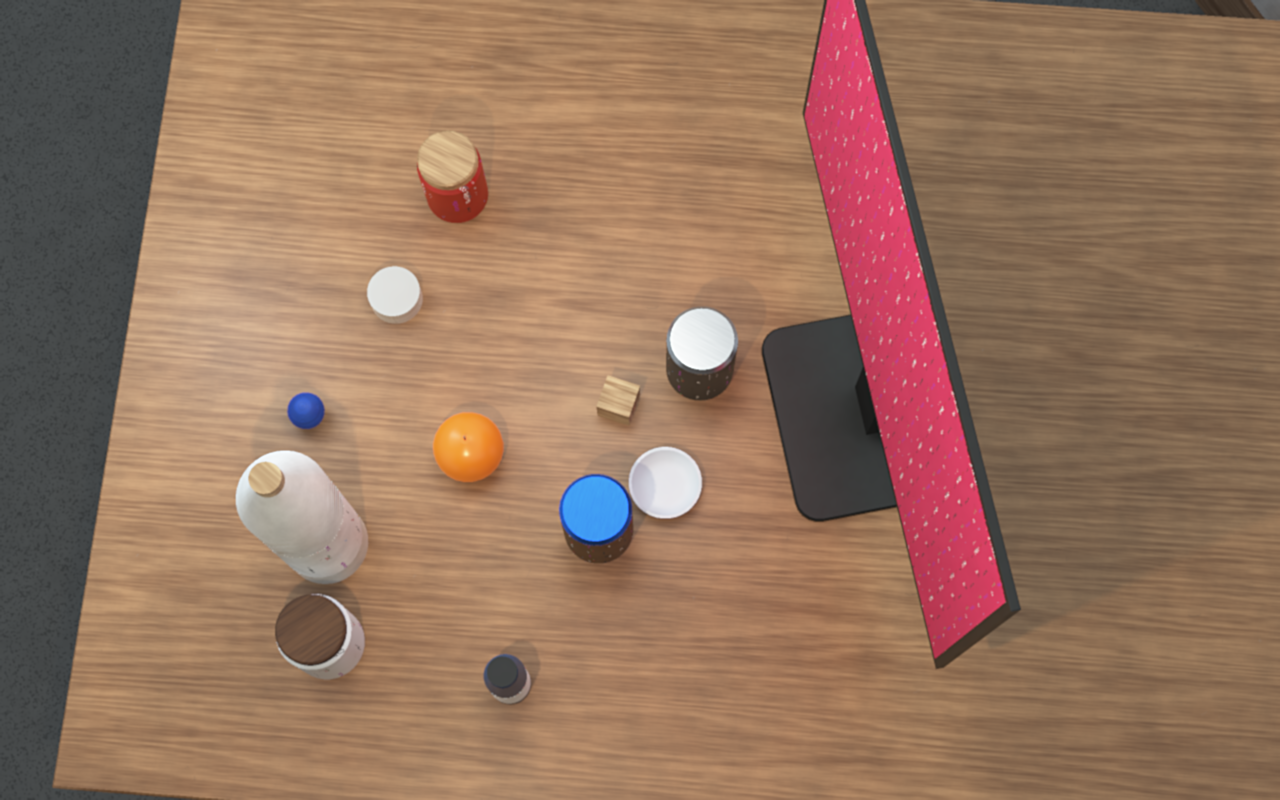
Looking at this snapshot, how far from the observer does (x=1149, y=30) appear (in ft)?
6.621

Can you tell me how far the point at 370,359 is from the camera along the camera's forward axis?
191.8cm

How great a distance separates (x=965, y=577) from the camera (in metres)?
1.467

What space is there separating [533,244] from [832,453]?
16.03 inches

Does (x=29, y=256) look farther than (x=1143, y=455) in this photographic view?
Yes

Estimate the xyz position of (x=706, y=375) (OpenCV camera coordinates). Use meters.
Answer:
(0.069, -0.025, 1.805)

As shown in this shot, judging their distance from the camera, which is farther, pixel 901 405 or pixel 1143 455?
pixel 1143 455

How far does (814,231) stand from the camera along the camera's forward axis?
6.412 feet

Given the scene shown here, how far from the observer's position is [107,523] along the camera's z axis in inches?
73.65

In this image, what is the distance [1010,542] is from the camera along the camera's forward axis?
6.096ft

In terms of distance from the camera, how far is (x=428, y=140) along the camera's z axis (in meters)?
1.870

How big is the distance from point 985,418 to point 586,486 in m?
0.454

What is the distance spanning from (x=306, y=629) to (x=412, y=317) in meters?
0.385

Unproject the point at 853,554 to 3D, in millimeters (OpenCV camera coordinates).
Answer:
(227, 164, 1856)

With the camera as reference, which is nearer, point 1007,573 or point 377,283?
point 1007,573

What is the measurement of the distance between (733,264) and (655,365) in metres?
0.146

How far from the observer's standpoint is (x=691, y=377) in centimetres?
181.7
